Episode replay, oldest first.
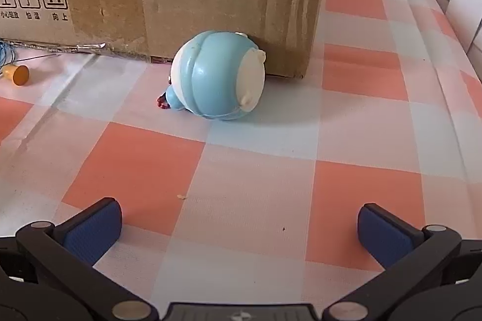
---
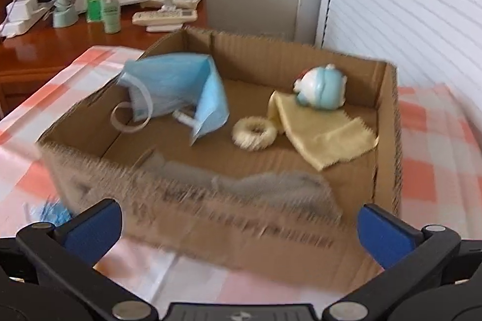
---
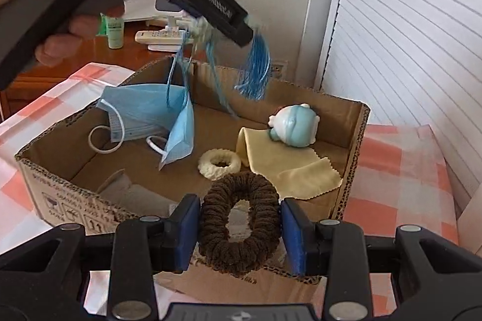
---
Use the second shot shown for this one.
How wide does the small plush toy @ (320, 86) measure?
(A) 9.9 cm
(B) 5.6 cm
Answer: (B)
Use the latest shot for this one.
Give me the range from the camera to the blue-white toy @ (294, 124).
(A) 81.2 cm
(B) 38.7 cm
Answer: (B)
